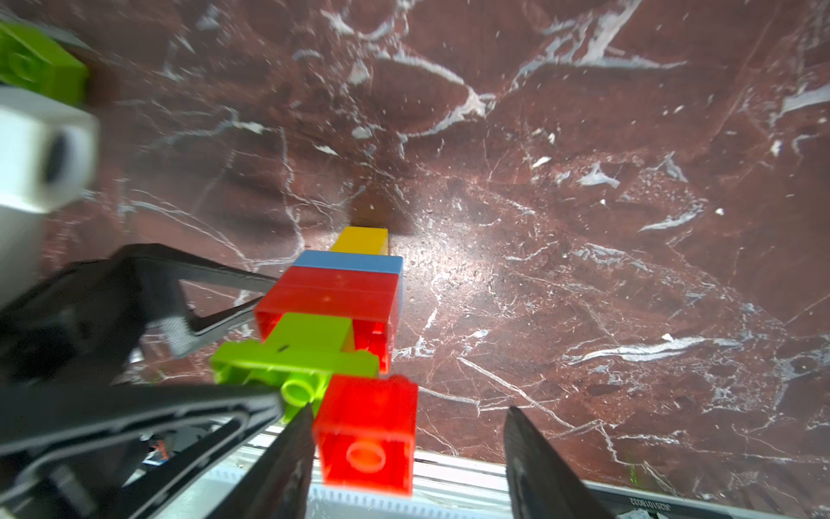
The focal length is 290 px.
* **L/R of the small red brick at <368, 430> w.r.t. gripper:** left
